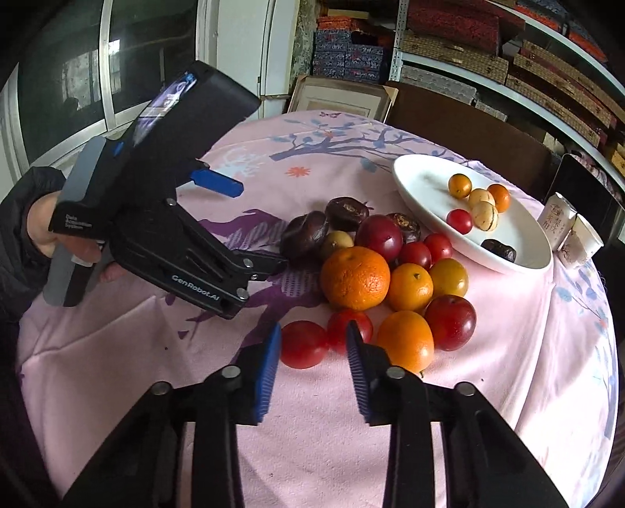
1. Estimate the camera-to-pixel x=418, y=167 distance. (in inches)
12.9 in
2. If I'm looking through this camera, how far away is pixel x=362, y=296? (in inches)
5.8 in
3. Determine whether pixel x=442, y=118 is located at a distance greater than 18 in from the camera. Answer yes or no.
Yes
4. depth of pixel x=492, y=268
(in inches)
7.6 in
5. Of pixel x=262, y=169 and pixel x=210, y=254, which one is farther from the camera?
Pixel x=262, y=169
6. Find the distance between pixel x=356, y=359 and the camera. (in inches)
3.8 in
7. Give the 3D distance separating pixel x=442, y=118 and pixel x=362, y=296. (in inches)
46.0 in
